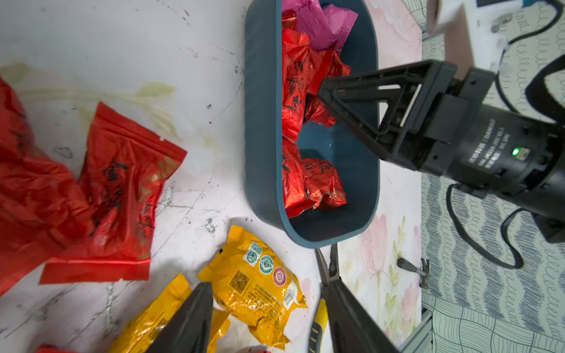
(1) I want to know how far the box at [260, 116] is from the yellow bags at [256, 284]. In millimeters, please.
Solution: ~133 millimeters
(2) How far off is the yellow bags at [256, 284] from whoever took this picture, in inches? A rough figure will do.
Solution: Approximately 7 inches.
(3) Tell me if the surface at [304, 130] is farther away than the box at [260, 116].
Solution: Yes.
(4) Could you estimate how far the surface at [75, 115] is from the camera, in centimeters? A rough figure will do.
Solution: Roughly 13 centimeters from the viewpoint.
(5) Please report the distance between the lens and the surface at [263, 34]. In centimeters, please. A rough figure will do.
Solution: Looks like 17 centimeters.
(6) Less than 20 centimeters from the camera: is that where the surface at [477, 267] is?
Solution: No.
